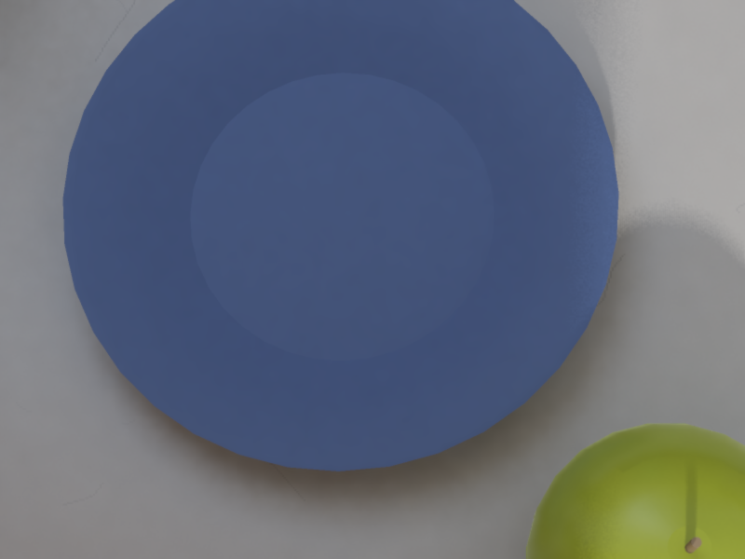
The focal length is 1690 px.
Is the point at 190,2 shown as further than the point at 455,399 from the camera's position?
Yes

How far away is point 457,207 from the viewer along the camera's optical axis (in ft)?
1.66

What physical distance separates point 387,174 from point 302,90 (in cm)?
3.8

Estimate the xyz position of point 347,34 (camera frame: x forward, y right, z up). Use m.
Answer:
(0.517, -0.008, 0.075)

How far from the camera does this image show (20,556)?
1.582 ft

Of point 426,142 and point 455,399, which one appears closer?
point 455,399

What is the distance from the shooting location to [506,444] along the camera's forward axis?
1.601ft

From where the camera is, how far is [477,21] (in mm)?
510

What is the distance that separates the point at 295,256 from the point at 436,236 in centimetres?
4.2

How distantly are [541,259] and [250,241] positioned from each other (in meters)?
0.09

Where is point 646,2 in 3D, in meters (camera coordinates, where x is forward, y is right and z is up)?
(0.528, 0.086, 0.087)

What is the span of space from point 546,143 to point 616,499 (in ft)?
0.41

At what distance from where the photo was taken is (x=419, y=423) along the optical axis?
474 millimetres

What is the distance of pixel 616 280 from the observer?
0.50 metres

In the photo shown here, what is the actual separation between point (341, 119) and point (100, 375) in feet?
0.35

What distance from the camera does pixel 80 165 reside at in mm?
496

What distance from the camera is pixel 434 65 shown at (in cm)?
51.4

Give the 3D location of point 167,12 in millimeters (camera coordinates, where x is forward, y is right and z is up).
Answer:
(510, -62, 80)

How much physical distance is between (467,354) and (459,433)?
0.03 meters

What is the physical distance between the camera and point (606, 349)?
49.5cm
